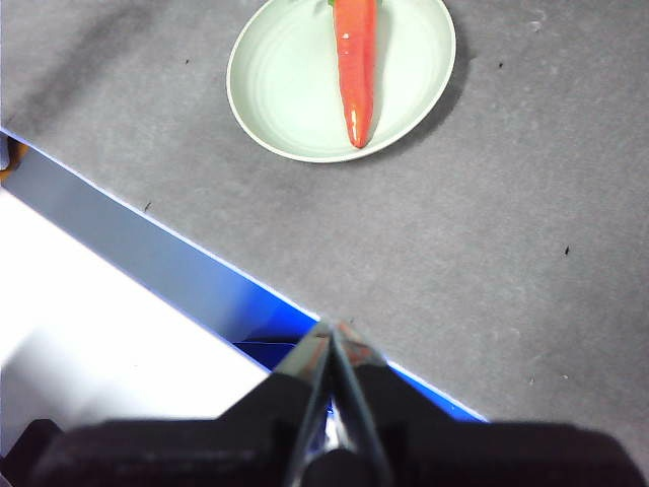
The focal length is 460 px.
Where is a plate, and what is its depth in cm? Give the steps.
Position in the image: (282, 66)
Opposite edges: (227, 81), (447, 81)
Apparent span = 447 - 227 = 220 px
Actual span ≈ 19.0 cm
Distance = focal length * actual span / apparent span = 460 * 19.0 / 220 = 39.7 cm
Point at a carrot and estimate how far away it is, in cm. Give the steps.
Position in the image: (355, 15)
Opposite edges: (339, 74), (373, 74)
Apparent span = 373 - 339 = 34 px
Actual span ≈ 2.9 cm
Distance = focal length * actual span / apparent span = 460 * 2.9 / 34 = 39.2 cm
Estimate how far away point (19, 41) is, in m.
0.529
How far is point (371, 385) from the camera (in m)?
0.092
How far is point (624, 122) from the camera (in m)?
0.336
